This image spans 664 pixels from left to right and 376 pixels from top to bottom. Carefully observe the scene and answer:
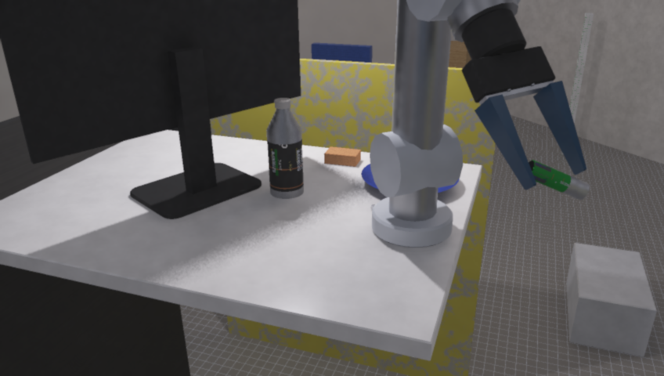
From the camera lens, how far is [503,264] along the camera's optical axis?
2.538 meters

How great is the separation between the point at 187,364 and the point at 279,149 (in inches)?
43.09

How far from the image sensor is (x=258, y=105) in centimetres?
114.9

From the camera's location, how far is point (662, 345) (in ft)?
6.634

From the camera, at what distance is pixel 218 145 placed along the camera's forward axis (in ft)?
4.420

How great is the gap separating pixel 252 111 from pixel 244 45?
62.0 centimetres

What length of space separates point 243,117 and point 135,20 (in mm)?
803

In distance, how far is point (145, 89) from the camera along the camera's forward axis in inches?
37.87

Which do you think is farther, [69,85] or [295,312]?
[69,85]

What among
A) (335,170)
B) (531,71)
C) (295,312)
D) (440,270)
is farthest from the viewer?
(335,170)

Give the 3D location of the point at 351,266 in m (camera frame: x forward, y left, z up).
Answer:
(0.841, -0.030, -0.120)

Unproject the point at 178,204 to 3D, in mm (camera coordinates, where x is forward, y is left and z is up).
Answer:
(1025, 286, -30)

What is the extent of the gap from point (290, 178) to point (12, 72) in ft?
1.583

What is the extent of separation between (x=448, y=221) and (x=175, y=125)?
0.524 m

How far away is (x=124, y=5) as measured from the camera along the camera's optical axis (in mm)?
896

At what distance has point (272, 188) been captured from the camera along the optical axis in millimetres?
1070

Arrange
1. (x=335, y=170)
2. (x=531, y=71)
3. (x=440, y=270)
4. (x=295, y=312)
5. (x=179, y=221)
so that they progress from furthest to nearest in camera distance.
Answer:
(x=335, y=170), (x=179, y=221), (x=440, y=270), (x=295, y=312), (x=531, y=71)

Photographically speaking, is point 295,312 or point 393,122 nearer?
point 295,312

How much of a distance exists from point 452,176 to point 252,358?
53.56 inches

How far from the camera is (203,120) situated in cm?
103.4

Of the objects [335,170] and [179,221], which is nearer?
[179,221]

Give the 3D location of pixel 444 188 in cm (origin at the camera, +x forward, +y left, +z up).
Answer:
(106.3, -21.7, -0.1)

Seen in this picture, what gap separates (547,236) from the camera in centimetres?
276.5
